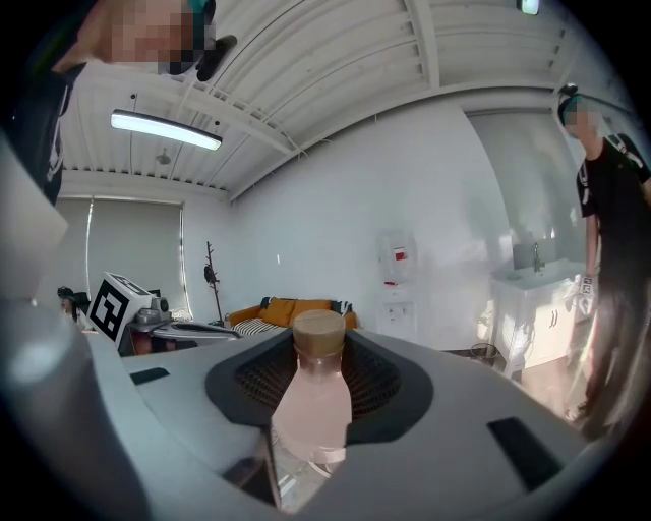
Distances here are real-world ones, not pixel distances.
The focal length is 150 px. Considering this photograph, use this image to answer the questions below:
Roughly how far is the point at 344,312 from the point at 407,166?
5.620 feet

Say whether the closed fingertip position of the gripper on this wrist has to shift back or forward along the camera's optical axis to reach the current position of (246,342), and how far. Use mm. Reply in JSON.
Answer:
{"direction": "back", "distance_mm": 34}

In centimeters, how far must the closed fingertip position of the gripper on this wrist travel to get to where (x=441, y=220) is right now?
160.2

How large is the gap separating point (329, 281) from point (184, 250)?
105.28 inches

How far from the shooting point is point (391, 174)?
4.686ft

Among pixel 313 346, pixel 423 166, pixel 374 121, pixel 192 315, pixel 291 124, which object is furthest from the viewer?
pixel 192 315

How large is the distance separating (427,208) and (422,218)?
0.367ft

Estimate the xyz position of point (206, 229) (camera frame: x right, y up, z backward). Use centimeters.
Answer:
(-231.4, 52.4, -260.3)

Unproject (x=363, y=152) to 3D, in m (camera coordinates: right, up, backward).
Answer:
(0.473, 1.217, -1.570)

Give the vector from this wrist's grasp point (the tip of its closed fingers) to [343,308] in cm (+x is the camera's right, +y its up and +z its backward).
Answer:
(23.4, -55.3, -158.1)

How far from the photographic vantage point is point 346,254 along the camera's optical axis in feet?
5.70

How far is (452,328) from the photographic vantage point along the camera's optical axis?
3.743 ft

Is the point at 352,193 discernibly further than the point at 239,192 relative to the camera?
No

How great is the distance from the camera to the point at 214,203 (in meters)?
2.74

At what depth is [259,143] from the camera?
183.9 centimetres

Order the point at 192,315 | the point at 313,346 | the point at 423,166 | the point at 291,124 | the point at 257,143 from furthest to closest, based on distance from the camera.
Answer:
the point at 192,315 → the point at 257,143 → the point at 291,124 → the point at 423,166 → the point at 313,346

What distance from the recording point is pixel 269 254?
2.46m

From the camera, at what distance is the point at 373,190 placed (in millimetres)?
1539

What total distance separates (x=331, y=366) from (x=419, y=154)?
1.89m

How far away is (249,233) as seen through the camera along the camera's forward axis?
2764 mm

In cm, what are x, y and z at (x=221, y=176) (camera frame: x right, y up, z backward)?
(-189.7, 147.4, -235.6)

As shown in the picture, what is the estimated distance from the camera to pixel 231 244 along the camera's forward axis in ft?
10.32

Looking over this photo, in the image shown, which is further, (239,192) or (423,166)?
(239,192)

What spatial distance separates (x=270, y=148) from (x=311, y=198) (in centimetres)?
107.8

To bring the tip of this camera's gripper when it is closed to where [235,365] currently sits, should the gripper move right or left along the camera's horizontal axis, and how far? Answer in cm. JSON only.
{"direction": "left", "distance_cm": 3.1}

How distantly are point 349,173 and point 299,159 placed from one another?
2.992 ft

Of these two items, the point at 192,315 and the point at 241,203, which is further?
the point at 241,203
